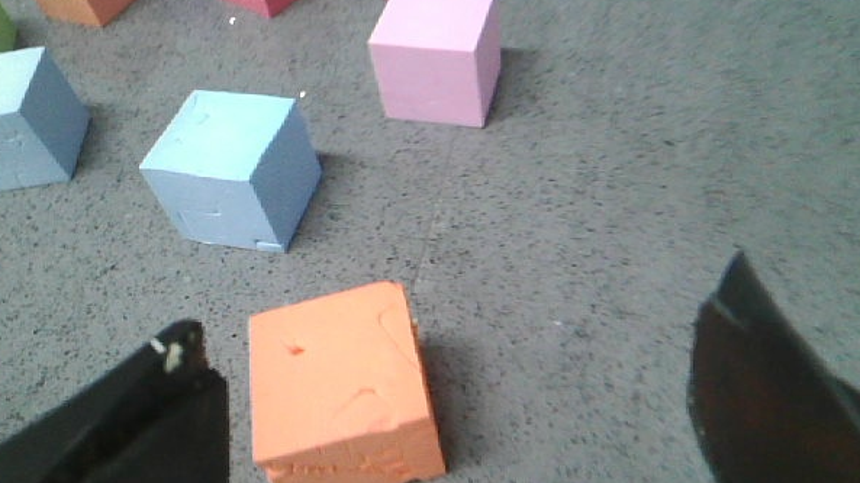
Query: If we only count the gripper's forward direction, how far is the block near 344,422 from the fingertips?
A: 239 mm B: 109 mm
Result: B
Query: Left or right: where is the block near 344,422 relative to the jaws?
A: right B: left
Result: B
